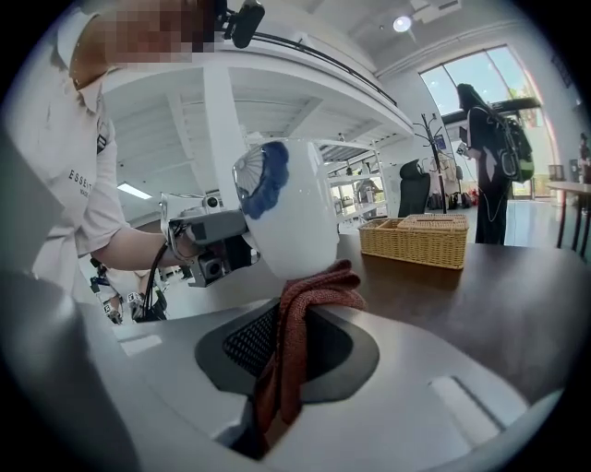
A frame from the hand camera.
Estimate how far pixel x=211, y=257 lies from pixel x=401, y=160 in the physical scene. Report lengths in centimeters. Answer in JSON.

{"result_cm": 519.9}

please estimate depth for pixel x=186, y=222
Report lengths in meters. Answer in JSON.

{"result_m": 0.144}

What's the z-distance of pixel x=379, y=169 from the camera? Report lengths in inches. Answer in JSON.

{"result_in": 73.0}

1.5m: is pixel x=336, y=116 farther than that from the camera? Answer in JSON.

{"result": true}

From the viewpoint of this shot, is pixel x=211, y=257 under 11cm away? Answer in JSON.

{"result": false}

